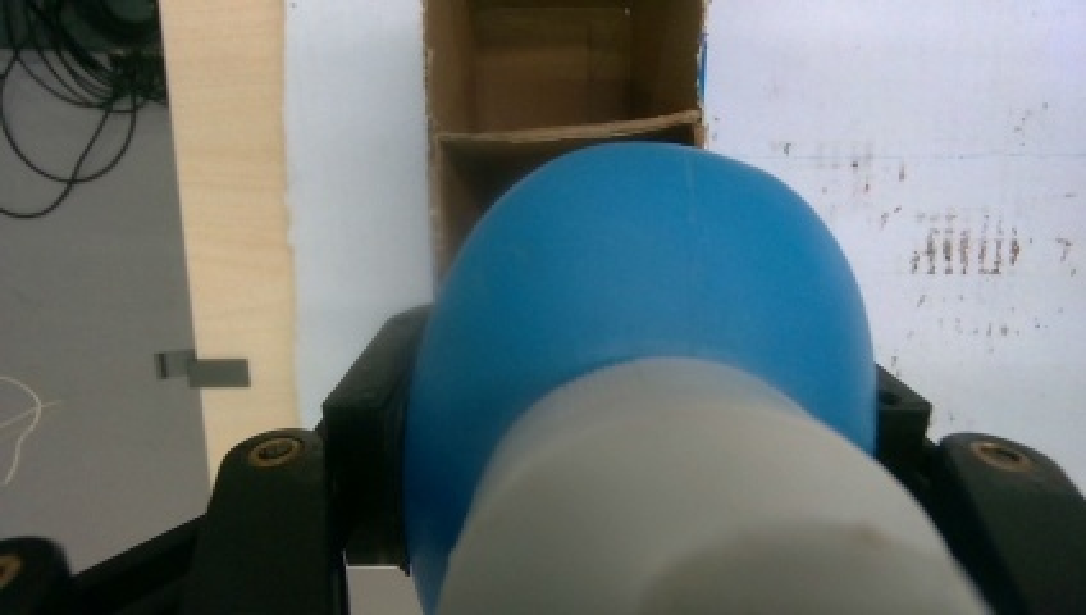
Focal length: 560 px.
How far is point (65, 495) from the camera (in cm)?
115.2
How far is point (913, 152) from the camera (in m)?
0.361
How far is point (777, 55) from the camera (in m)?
0.352
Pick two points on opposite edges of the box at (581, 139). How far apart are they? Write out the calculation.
True span: about 9.7 cm
Endpoints: (431, 139), (700, 139)
Span in pixels = 700 - 431 = 269 px
